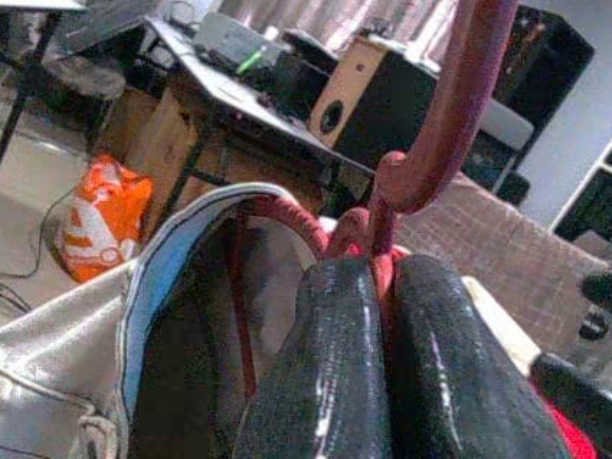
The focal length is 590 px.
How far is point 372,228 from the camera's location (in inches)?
3.68

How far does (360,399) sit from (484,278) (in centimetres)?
102.5

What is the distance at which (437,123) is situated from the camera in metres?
0.071

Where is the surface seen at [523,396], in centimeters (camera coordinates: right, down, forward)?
(2.4, 1.8, 6.3)

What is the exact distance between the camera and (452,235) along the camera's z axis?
3.456ft

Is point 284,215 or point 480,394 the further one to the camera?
point 284,215

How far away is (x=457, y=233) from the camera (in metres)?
1.053

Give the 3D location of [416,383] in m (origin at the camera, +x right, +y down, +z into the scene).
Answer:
(0.013, 0.018, 0.066)

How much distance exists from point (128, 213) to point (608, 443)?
1520mm

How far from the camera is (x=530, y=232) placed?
1042mm

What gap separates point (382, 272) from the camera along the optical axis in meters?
0.091

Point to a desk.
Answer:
(222,84)

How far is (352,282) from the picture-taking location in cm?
8.1

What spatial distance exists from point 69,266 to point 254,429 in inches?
66.89

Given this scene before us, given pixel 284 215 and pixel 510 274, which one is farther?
pixel 510 274

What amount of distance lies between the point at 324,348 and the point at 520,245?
3.431ft

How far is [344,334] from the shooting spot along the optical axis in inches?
2.73
